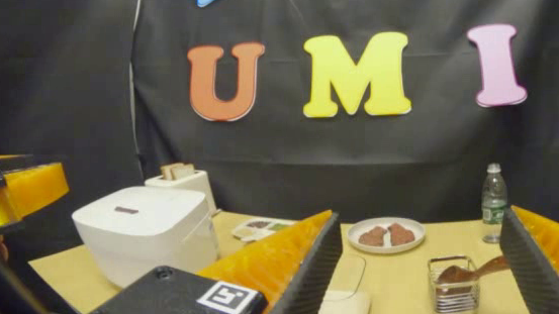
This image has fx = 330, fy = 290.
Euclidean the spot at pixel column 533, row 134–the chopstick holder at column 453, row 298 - 75.1 centimetres
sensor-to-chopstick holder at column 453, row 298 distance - 41.7 centimetres
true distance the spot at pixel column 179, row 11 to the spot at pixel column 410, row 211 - 121.1 centimetres
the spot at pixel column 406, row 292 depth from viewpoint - 54.0 centimetres
